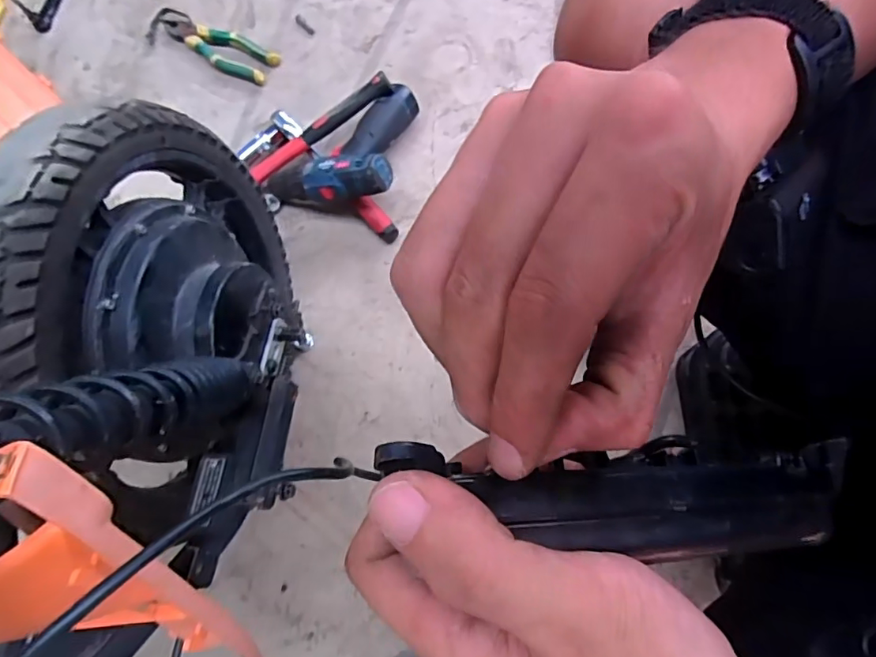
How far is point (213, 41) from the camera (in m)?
0.759
